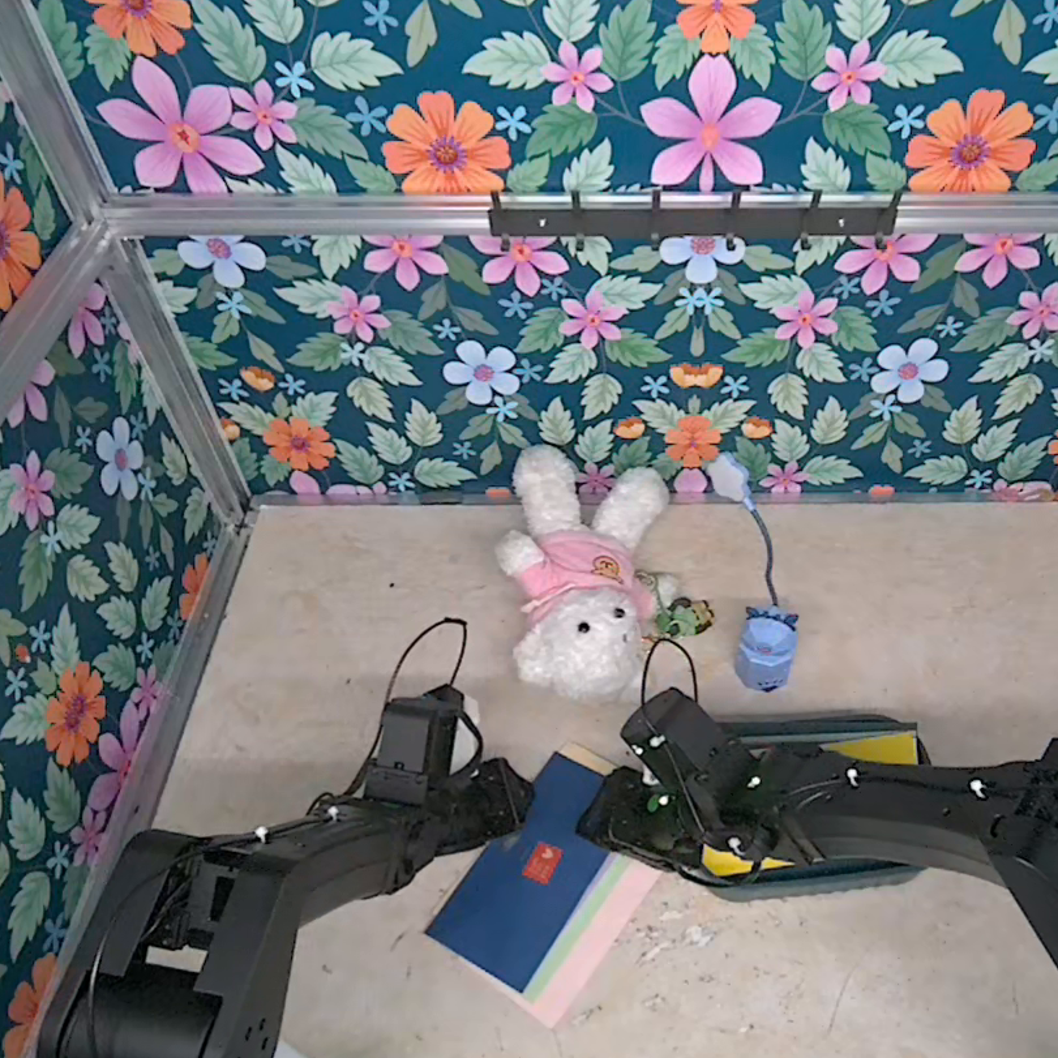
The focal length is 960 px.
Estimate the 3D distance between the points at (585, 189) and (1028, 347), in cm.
53.6
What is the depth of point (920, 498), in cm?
125.8
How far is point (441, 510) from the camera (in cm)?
124.6
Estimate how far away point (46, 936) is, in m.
0.903
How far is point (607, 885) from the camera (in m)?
0.907
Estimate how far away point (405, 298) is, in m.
1.038
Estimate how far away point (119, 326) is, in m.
1.023
